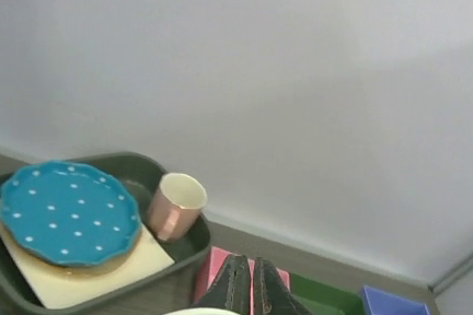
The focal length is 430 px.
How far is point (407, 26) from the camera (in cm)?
67.2
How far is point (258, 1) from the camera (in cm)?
63.3
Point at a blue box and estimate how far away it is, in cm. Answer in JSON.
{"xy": [388, 311], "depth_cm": 91.6}
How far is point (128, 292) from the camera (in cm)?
62.2
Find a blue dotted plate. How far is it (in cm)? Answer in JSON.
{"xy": [67, 212], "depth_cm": 63.7}
